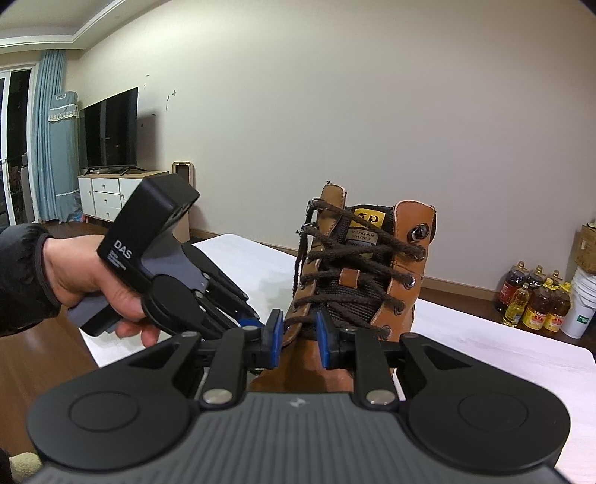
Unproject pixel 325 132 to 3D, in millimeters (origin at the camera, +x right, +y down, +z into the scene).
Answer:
(153, -733, 1569)

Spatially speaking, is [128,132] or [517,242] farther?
[128,132]

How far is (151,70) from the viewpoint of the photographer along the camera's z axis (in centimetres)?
179.2

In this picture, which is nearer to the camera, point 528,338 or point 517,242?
point 528,338

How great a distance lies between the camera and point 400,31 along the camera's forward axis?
115.9cm

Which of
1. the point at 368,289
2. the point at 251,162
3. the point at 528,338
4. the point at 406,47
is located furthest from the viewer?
the point at 251,162

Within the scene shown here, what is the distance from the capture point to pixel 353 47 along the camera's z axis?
4.250 ft

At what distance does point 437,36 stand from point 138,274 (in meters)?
1.839

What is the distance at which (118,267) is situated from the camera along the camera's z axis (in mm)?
145

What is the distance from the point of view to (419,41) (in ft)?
3.770

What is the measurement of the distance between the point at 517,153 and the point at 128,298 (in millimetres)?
1846

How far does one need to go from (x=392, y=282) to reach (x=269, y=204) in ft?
5.763

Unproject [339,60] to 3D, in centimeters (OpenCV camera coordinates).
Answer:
(23.7, -115.5, 135.3)

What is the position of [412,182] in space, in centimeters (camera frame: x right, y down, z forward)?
(66.3, -41.1, 150.2)

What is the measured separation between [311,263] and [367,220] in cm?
5.2

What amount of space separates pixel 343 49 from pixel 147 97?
173.7cm

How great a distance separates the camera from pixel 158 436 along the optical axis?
0.047 m

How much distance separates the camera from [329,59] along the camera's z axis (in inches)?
53.93

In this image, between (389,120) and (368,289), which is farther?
(389,120)

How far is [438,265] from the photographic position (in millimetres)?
1614

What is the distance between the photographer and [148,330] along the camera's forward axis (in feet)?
0.621

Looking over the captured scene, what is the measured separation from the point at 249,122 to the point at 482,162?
1511 mm

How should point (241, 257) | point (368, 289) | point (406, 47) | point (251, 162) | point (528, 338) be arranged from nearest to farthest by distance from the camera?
1. point (368, 289)
2. point (528, 338)
3. point (241, 257)
4. point (406, 47)
5. point (251, 162)
